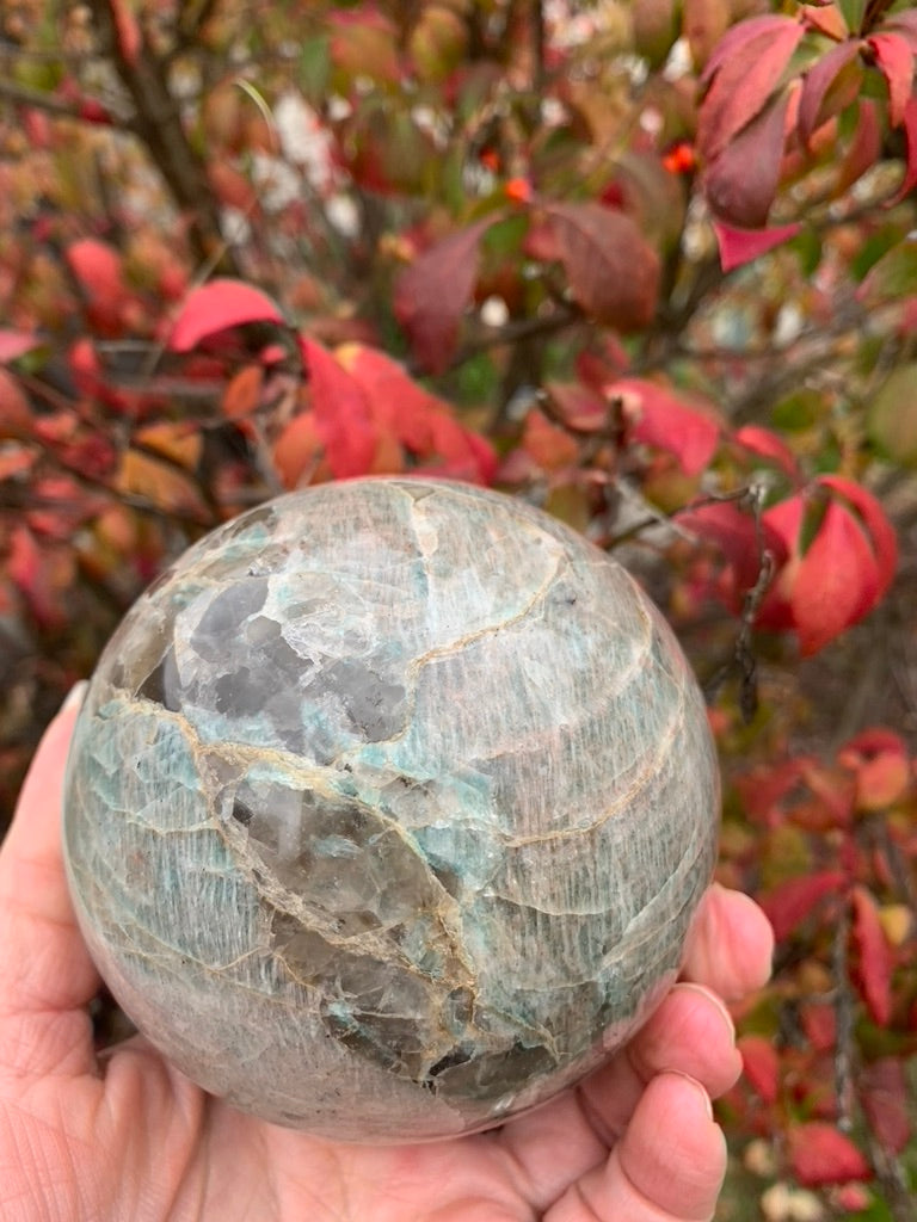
[request] Find the distance between the twig at pixel (844, 1017) and the camera.
[reply] 353 millimeters
[request] How far from the camera would you say the surface at (506, 639) is?
[reply] 268 millimeters
[request] Compute the depth difference, the orange leaf at pixel (872, 957) minus the surface at (455, 884).
[reply] 93 millimeters
[request] How far off is the red leaf at pixel (417, 417) from whoever took this picture?
[reply] 338 millimeters
[request] What's the distance from my viewpoint to the surface at (242, 827)?
[reply] 259 millimeters
[request] i need the depth for the surface at (184, 884)
[reply] 264 millimeters
